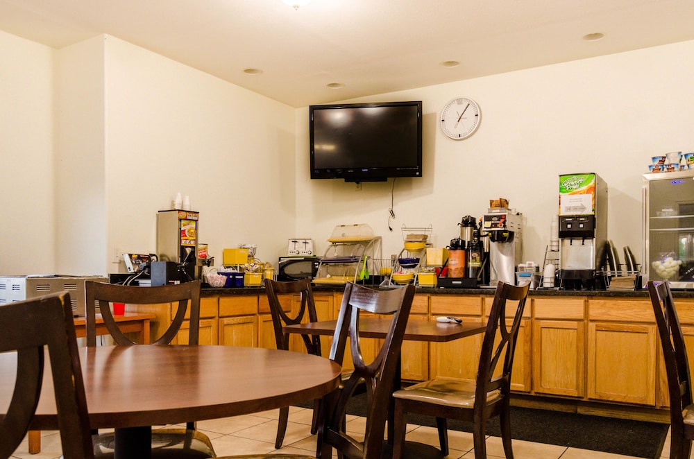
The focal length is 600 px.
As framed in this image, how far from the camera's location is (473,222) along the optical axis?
532 centimetres

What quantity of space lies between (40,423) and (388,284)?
4527 mm

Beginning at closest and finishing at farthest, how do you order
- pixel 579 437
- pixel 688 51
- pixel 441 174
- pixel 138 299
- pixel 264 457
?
pixel 264 457 → pixel 138 299 → pixel 579 437 → pixel 688 51 → pixel 441 174

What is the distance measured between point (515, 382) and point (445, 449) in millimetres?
1533

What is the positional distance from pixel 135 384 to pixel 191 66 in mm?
4455

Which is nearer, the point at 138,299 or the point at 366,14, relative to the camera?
the point at 138,299

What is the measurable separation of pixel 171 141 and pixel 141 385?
4027 mm

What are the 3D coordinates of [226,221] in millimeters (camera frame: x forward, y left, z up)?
(5695, 1151, 76)

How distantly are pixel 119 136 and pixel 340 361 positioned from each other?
337 centimetres

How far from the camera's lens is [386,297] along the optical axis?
191cm

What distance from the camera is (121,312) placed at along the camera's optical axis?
4.27m

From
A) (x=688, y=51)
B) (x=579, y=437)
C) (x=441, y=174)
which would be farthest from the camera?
(x=441, y=174)

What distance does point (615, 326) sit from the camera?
425cm

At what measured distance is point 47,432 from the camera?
3.79 m

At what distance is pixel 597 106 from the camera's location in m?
5.13

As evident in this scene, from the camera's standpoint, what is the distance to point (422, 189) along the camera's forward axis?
5.96 metres

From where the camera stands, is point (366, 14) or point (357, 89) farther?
point (357, 89)

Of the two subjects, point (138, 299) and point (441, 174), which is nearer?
point (138, 299)

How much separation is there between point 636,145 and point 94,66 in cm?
443

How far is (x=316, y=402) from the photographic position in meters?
3.46

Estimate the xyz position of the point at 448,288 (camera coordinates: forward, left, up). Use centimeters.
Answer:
(496, -85, -49)

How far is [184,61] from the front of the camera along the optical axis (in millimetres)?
5250

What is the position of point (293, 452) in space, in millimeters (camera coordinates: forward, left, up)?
(3406, 304, -1276)
